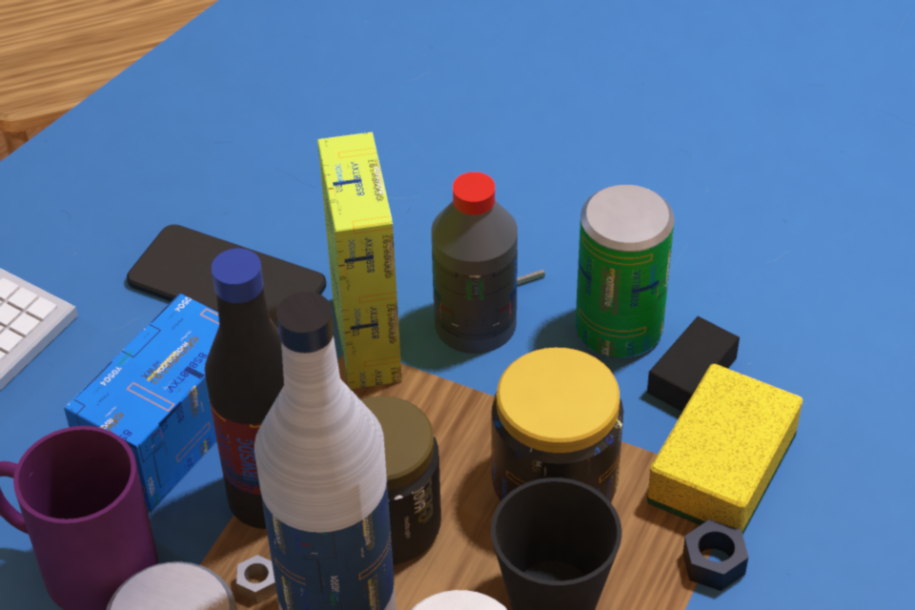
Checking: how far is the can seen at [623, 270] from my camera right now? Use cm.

129

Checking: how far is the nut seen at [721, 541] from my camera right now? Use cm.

124

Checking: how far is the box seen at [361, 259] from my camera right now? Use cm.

125

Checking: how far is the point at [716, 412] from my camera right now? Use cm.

128

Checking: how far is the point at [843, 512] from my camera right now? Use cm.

127

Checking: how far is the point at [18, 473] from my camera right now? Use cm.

117

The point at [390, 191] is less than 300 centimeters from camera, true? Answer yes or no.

Yes.

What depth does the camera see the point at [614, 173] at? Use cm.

150

